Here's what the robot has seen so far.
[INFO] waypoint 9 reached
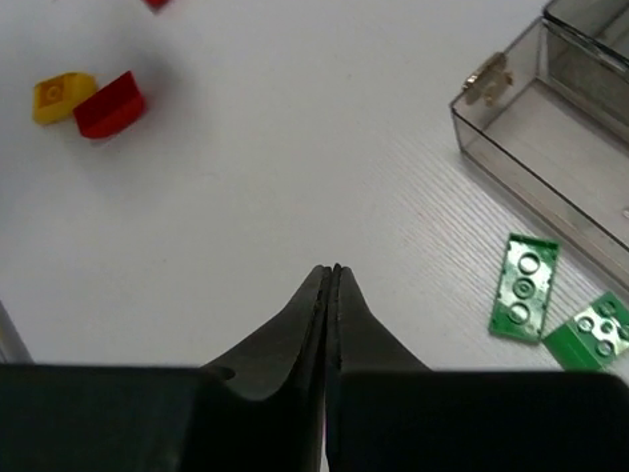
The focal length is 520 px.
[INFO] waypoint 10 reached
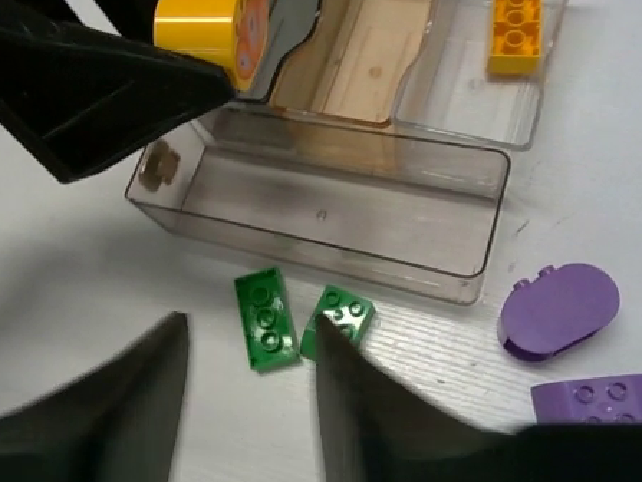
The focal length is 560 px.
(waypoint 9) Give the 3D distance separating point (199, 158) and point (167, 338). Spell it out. Fifteen centimetres
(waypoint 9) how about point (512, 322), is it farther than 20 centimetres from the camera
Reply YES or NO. YES
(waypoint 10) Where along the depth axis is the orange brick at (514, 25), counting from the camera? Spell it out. Thirty-nine centimetres
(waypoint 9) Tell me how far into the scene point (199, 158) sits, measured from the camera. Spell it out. Forty-four centimetres
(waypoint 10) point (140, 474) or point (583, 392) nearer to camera Point (140, 474)
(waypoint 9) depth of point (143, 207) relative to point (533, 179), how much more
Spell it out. Fifteen centimetres
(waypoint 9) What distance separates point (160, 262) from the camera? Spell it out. Forty-three centimetres
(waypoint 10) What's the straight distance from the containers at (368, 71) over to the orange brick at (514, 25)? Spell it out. Ten centimetres
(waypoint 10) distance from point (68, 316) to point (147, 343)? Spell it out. Thirty-four centimetres
